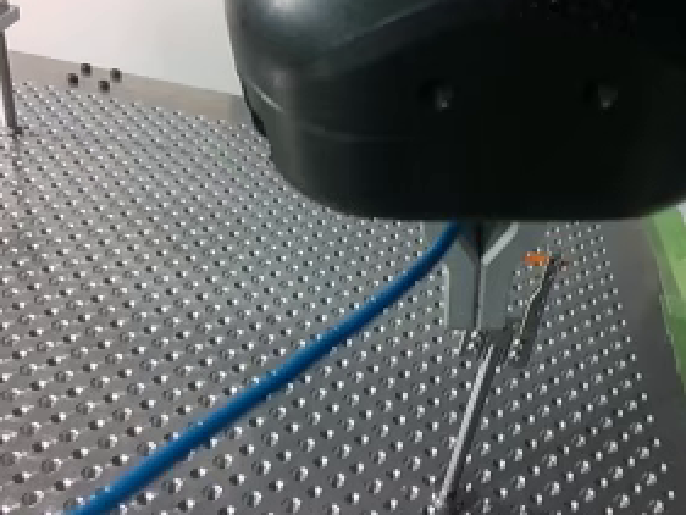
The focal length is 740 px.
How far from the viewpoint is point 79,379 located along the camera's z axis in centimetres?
43.5

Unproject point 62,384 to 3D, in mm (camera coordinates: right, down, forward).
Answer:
(-154, 71, 430)

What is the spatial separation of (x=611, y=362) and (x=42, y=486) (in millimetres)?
356

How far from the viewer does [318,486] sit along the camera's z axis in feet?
1.278

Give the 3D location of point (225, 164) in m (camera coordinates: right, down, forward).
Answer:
(-0.100, -0.080, 0.658)

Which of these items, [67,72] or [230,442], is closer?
[230,442]

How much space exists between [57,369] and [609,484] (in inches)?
12.63

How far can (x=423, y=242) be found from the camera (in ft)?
1.957

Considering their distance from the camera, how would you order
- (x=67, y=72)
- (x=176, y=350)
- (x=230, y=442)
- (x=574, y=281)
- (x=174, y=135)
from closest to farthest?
(x=230, y=442), (x=176, y=350), (x=574, y=281), (x=174, y=135), (x=67, y=72)

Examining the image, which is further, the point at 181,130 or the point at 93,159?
the point at 181,130

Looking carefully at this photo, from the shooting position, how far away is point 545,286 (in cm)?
30.1

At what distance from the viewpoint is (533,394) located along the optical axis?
46.6 cm

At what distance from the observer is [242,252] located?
1.817 feet

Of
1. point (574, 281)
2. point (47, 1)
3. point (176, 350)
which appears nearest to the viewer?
point (176, 350)

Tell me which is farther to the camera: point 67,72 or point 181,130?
point 67,72

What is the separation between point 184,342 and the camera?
46.8 centimetres

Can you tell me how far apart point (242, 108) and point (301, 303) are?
30.9cm

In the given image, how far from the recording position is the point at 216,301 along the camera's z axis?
1.654ft

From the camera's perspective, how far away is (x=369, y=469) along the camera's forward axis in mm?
402

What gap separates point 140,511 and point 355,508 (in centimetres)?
10.4

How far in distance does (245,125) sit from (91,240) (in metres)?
0.230

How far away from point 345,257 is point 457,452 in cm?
22.9

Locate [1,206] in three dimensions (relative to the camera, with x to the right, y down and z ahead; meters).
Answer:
(-0.244, -0.036, 0.565)
